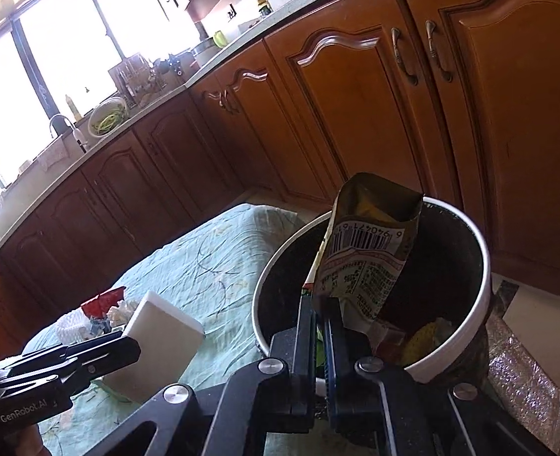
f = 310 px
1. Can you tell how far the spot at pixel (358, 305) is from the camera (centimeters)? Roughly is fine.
13 centimeters
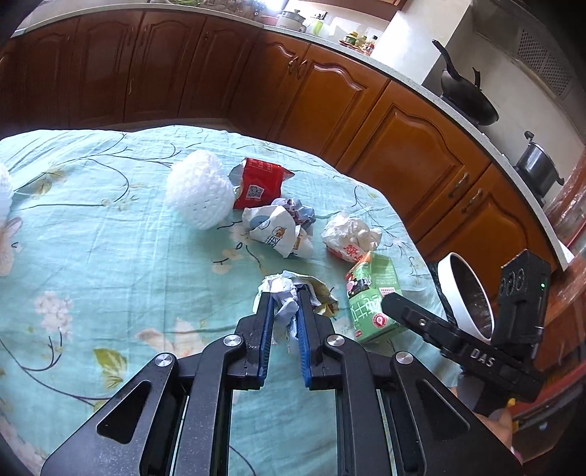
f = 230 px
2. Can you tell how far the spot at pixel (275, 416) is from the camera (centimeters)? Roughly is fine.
13 centimeters
